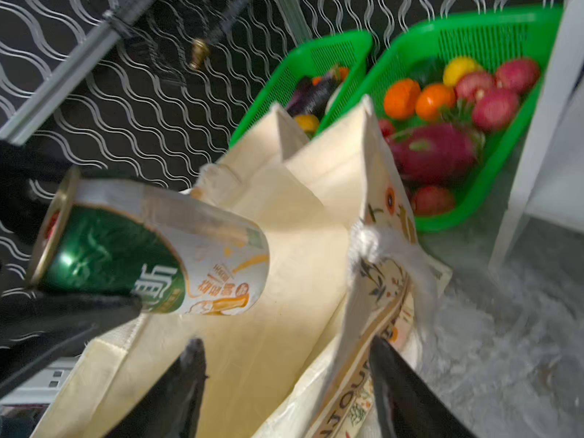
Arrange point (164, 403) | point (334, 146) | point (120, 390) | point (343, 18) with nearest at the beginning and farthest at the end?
point (164, 403) < point (334, 146) < point (120, 390) < point (343, 18)

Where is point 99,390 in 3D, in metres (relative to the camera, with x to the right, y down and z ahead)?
(-0.159, 0.132, 0.203)

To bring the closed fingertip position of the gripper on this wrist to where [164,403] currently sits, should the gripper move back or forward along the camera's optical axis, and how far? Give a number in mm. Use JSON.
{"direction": "back", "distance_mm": 30}

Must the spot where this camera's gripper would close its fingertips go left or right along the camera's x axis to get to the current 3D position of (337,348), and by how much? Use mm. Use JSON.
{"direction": "right", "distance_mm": 23}

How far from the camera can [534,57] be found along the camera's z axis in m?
0.378

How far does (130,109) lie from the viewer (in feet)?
1.625

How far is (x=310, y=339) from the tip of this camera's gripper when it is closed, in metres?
0.311

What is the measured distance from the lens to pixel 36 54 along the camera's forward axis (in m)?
0.382

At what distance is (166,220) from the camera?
117 mm

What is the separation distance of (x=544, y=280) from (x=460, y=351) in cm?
12.8

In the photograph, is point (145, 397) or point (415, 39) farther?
point (415, 39)

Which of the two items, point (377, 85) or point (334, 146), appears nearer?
point (334, 146)

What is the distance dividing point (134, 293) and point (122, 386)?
0.540 feet

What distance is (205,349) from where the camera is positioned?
0.930ft

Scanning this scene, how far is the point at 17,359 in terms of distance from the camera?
0.087 meters

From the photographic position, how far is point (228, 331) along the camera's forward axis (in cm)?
30.3

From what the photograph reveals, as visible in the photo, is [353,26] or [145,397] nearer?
[145,397]

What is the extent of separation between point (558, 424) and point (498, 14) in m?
0.516

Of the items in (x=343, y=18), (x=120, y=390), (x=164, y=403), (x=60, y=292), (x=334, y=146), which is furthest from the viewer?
(x=343, y=18)

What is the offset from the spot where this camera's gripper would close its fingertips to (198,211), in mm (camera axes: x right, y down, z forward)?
(-49, -52, 39)

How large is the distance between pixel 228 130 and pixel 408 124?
439 millimetres

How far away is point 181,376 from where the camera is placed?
0.075 metres

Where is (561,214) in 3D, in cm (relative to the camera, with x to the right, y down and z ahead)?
(20.7, -0.3, 19.2)

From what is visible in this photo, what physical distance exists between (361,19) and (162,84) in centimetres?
46.4

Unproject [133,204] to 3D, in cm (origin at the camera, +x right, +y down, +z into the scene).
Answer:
(-7.1, -0.6, 10.8)

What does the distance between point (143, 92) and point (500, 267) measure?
68.0 cm

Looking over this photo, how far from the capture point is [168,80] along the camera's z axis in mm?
520
